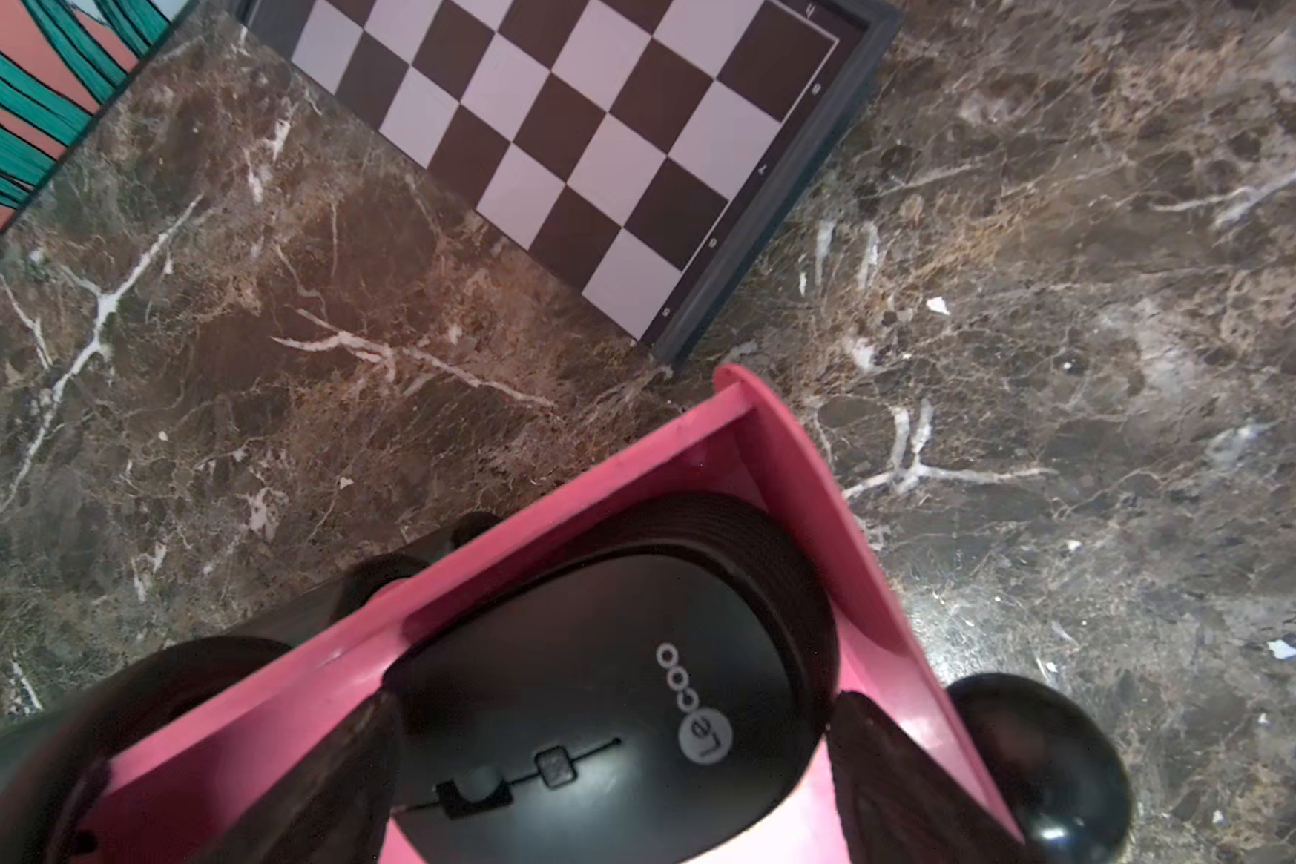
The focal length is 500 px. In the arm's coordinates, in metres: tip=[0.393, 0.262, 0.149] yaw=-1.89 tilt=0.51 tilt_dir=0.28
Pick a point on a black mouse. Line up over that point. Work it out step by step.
Black mouse: pixel (613, 707)
Where the gripper would land: (611, 716)
Error right in the image ≈ 0.003 m
Error up in the image ≈ 0.006 m
Image right, in the arm's axes = (cos(yaw), sin(yaw)) = (cos(-1.89), sin(-1.89)) = (-0.314, -0.949)
Image up, in the arm's axes = (-sin(yaw), cos(yaw)) = (0.949, -0.314)
Move = error right * image right + error up * image up = 0.003 * (-0.314, -0.949) + 0.006 * (0.949, -0.314) = (0.005, -0.005) m
Goal = tip + move = (0.393, 0.262) + (0.005, -0.005) = (0.398, 0.257) m
Distance to move = sqrt(0.005^2 + (-0.005)^2) = 0.007 m
Lined up already (within 0.02 m)? 0.007 < 0.02, so yes
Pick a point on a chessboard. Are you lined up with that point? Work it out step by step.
Chessboard: pixel (627, 111)
Where the gripper would land: (611, 716)
Error right in the image ≈ -0.023 m (as if seen from straight overhead; perspective puts the point's pixel right of the landing spot)
Error up in the image ≈ 0.153 m
Image right, in the arm's axes = (cos(yaw), sin(yaw)) = (cos(-1.89), sin(-1.89)) = (-0.314, -0.949)
Image up, in the arm's axes = (-sin(yaw), cos(yaw)) = (0.949, -0.314)
Move = error right * image right + error up * image up = -0.023 * (-0.314, -0.949) + 0.153 * (0.949, -0.314) = (0.152, -0.026) m
Goal = tip + move = (0.393, 0.262) + (0.152, -0.026) = (0.545, 0.236) m
Distance to move = sqrt(0.152^2 + (-0.026)^2) = 0.154 m
Lined up (within 0.02 m)? 0.154 >= 0.02, so no
